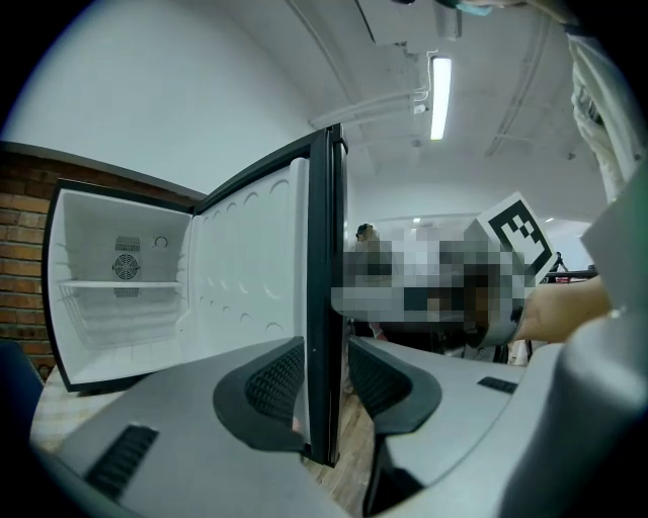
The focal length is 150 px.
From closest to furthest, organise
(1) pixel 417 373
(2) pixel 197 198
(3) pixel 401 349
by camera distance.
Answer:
(1) pixel 417 373
(3) pixel 401 349
(2) pixel 197 198

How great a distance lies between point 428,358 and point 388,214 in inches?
120.25

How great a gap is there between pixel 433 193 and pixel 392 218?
3.028 ft

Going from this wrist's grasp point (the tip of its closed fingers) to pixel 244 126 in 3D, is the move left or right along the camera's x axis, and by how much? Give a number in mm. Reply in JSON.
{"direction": "left", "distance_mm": 547}

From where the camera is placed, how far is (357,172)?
276.3 cm

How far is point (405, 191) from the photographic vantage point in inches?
100.96

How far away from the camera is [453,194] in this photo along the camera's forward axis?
2.209 meters

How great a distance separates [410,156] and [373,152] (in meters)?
0.684

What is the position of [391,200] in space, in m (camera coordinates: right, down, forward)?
(1.250, -1.158, 2.694)

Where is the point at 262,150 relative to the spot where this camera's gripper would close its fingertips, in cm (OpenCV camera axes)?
(-46.5, -85.7, 80.9)

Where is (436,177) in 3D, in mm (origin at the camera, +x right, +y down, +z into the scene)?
(2069, -1566, 2285)

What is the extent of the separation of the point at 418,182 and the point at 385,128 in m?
1.246

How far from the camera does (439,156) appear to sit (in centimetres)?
209.1

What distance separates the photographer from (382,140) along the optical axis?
6.272 ft

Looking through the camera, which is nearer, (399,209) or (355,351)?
(355,351)

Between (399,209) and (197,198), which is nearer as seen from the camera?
(197,198)

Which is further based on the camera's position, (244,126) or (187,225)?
(244,126)

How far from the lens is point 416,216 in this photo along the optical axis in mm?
2528

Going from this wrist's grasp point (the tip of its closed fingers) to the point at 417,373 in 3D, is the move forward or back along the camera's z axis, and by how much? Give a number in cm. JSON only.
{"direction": "back", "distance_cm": 5.4}

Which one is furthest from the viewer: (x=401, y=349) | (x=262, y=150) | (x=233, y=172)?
(x=262, y=150)

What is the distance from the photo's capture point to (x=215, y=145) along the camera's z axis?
0.611m

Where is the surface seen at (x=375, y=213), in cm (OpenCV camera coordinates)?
(95.5, -91.9, 283.3)

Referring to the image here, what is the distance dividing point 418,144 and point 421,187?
823 mm

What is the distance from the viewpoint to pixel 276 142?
1.030 meters

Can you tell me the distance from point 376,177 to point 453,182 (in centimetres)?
148.8

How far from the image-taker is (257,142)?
86.7 cm

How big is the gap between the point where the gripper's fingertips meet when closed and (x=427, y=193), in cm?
323.6
